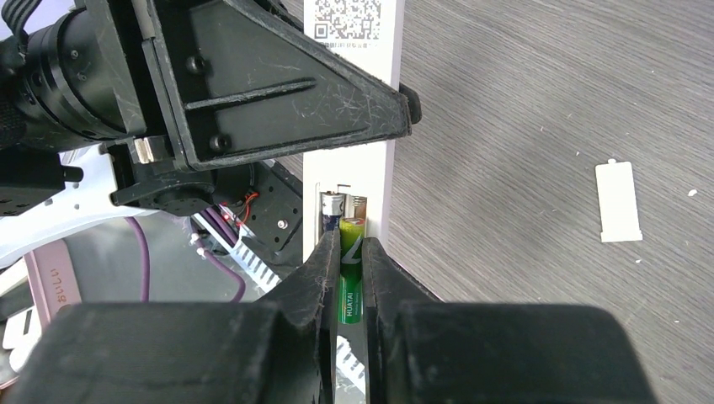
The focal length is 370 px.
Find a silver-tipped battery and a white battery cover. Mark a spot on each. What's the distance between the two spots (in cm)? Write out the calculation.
Silver-tipped battery: pixel (332, 205), depth ≈ 15.3 cm
White battery cover: pixel (616, 202), depth ≈ 28.5 cm
Difference in the image plane ≈ 21.5 cm
Depth difference = 28.5 - 15.3 = 13.2 cm
Total distance = √(difference in the image plane² + depth difference²) = √(21.5² + 13.2²) = 25.2 cm
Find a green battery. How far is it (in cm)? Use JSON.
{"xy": [351, 273], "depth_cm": 13.5}
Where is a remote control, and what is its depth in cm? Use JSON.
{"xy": [347, 160], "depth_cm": 14.7}
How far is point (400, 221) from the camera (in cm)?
35.8
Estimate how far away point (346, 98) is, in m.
0.131
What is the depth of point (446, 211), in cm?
34.0
